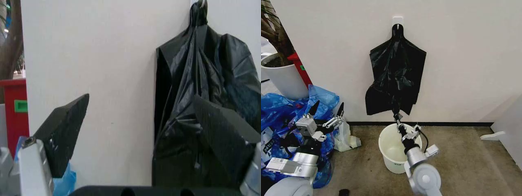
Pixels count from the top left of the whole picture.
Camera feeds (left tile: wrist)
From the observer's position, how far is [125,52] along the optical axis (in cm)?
44.5

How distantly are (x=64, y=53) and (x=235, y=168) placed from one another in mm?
458

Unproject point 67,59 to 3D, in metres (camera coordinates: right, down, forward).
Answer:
(-0.200, -0.095, 0.424)

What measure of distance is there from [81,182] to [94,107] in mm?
218

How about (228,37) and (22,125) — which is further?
(22,125)

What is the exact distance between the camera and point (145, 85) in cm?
46.8

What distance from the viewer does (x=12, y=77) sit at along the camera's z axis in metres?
0.722

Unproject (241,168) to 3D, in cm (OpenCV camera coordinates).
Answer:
(6.2, 2.9, 7.3)

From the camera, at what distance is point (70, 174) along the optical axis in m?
0.465

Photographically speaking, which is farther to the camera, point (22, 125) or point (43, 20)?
point (22, 125)

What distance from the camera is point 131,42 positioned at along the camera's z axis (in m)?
0.442

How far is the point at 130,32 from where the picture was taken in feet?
1.436

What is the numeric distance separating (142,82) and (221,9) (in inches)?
13.23

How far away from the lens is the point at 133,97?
0.469 m

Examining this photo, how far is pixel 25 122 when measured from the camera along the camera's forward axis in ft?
1.861

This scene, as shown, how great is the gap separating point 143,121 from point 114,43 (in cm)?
22.8
